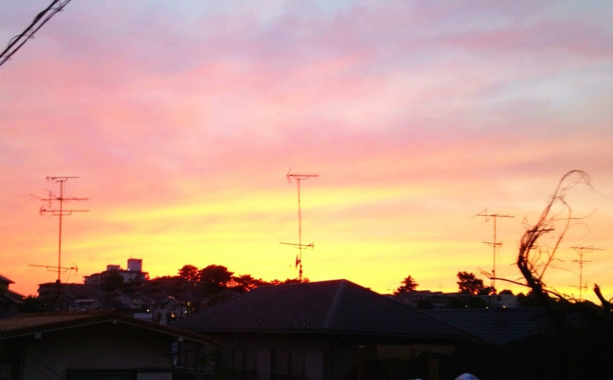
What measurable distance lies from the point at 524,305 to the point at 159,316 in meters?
32.0

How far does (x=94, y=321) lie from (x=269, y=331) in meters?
10.6

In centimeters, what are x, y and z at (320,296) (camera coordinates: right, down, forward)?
(55, 430, 2592)

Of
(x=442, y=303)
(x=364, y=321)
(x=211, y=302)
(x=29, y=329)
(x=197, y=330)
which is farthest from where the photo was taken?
(x=442, y=303)

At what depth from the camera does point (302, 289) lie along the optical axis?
1105 inches

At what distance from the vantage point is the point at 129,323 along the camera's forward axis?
15062mm

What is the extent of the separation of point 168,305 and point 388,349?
159 ft

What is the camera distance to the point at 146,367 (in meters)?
15.8

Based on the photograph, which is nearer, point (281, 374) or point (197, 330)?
point (281, 374)

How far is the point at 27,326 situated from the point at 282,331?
1069 centimetres

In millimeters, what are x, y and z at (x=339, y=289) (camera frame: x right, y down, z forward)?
(1325, 3957, 25484)

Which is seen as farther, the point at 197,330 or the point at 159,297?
the point at 159,297

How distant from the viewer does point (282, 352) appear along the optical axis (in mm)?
24438

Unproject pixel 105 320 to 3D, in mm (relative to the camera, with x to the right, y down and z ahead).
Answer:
(-4627, 2998, 14703)

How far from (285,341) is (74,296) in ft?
193

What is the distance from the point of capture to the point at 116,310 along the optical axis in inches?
613

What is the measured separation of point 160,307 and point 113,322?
169 ft

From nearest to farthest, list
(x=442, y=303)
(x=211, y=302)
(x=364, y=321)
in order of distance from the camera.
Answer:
(x=364, y=321), (x=211, y=302), (x=442, y=303)

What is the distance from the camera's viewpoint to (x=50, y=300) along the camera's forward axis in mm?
51812

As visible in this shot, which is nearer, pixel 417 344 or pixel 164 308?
pixel 417 344

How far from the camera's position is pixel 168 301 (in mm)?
66062

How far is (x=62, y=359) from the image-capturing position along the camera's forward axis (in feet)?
49.3

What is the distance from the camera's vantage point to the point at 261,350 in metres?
25.8
